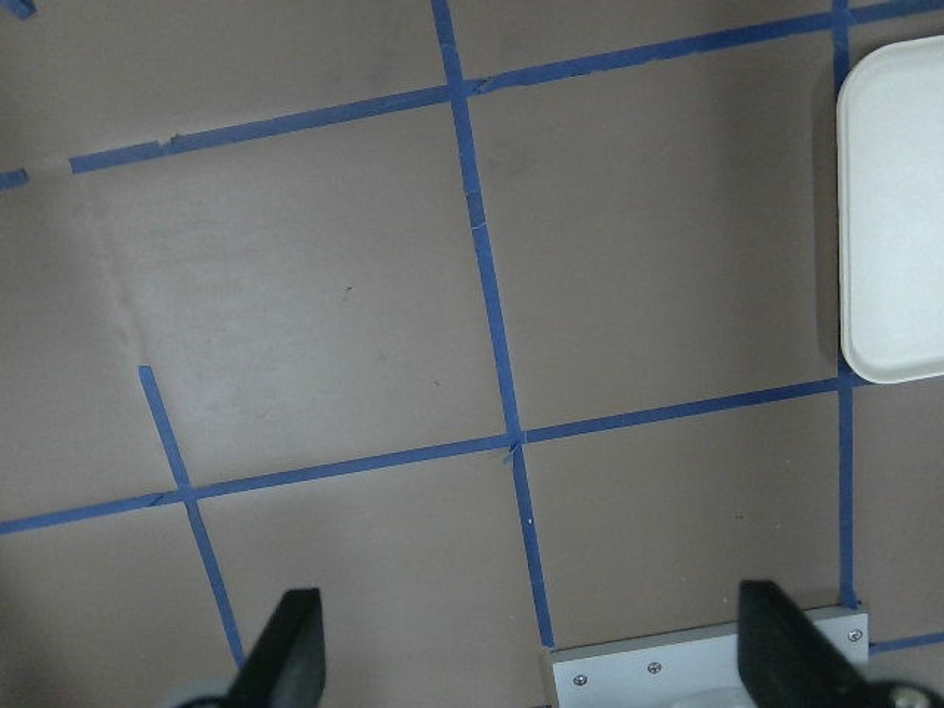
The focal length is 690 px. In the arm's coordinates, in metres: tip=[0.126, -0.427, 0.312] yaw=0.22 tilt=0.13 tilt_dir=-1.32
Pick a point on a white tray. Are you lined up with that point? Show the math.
White tray: pixel (890, 121)
Spot straight below the gripper: (490, 326)
Gap right in the image ≈ 0.255 m
Gap up in the image ≈ 0.127 m
Image right, in the arm's axes = (cos(yaw), sin(yaw)) = (cos(0.22), sin(0.22)) = (0.976, 0.218)
Image up, in the arm's axes = (-sin(yaw), cos(yaw)) = (-0.218, 0.976)
Move = gap right · image right + gap up · image up = 0.255 · (0.976, 0.218) + 0.127 · (-0.218, 0.976) = (0.221, 0.180) m
New position = tip + move = (0.126, -0.427) + (0.221, 0.180) = (0.347, -0.247) m
Distance to move = √(0.221² + 0.180²) = 0.285 m
Lined up (within 0.02 m)? 0.285 ≥ 0.02, so no
